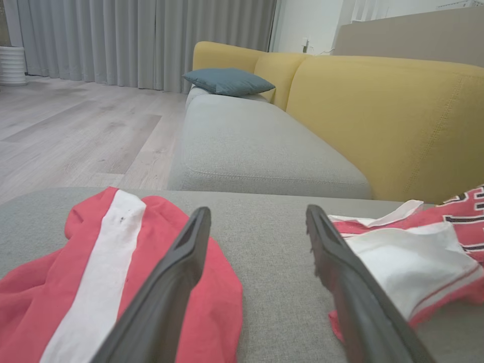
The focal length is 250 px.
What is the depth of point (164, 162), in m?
1.36
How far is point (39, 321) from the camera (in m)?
0.17
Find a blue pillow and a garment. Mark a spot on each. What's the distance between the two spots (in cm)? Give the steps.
Blue pillow: at (222, 81), depth ≈ 155.2 cm
Garment: at (51, 309), depth ≈ 17.7 cm
Offset in the image plane ≈ 79.5 cm
Depth offset = 155.2 - 17.7 = 137.5 cm
Distance = sqrt(offset in the image plane^2 + depth offset^2) = sqrt(79.5^2 + 137.5^2) = 158.8 cm
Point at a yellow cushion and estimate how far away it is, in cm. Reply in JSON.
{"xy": [419, 117], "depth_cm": 62.1}
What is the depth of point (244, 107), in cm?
123.1
